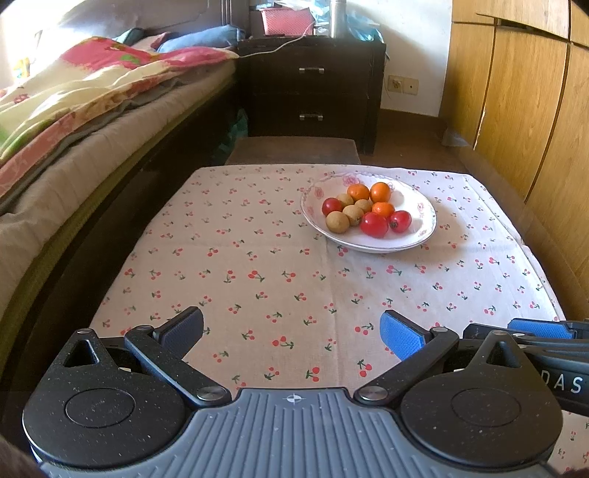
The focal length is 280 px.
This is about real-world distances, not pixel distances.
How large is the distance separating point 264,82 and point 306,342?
3.152 feet

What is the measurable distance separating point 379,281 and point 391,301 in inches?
1.16

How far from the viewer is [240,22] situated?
2.889ft

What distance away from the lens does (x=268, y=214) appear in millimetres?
393

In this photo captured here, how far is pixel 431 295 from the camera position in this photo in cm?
28.1

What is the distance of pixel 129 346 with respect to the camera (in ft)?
0.263

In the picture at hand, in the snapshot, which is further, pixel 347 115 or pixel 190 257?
pixel 347 115

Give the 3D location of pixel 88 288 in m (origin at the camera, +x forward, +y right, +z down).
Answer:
(0.266, -0.248, 0.045)

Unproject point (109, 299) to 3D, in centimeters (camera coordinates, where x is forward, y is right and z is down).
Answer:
(26.8, -21.4, 5.7)

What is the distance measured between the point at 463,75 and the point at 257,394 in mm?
1409

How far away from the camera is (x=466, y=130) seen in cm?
97.5

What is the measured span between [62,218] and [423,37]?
1533 millimetres

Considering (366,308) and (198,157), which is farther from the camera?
(198,157)

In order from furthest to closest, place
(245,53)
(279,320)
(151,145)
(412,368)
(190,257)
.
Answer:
(245,53) → (151,145) → (190,257) → (279,320) → (412,368)

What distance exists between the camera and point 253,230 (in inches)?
14.31

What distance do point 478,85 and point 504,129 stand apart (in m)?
0.264

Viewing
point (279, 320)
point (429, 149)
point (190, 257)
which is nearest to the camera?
point (279, 320)

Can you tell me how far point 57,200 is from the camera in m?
0.223

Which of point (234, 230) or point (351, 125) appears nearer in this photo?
point (234, 230)

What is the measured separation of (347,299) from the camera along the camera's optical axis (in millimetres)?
283

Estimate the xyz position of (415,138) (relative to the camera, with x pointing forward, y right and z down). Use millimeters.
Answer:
(1245, 624, -577)

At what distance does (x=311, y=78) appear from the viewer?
0.874 m

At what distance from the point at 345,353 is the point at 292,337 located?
0.167 feet
